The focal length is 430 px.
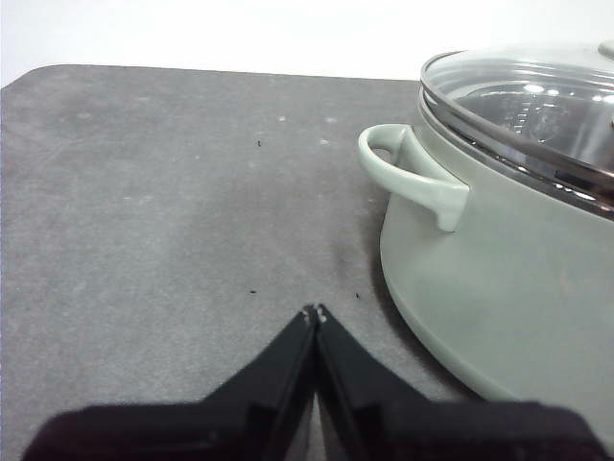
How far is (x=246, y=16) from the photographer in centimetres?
68.1

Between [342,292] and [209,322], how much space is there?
0.09 meters

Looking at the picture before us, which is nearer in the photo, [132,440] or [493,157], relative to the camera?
[132,440]

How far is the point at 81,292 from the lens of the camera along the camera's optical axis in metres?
0.29

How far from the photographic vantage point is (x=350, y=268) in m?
0.33

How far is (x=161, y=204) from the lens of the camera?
0.39m

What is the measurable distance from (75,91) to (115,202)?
31.1 cm

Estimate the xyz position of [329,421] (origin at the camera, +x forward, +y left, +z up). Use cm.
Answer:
(9.9, -0.3, -4.3)

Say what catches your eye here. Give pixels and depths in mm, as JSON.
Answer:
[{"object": "grey table", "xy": [164, 192], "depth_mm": 401}]

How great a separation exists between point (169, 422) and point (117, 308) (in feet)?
0.84

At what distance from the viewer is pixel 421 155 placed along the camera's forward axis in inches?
8.71

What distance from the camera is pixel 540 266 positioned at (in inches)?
7.00

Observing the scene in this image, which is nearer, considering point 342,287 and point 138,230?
point 342,287

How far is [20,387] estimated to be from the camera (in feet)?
0.77

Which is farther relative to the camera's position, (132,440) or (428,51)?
(428,51)

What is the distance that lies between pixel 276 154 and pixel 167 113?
0.563 feet

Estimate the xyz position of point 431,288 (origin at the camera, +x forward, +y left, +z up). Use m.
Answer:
(0.230, -0.062, -0.030)

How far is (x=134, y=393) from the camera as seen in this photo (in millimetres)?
237
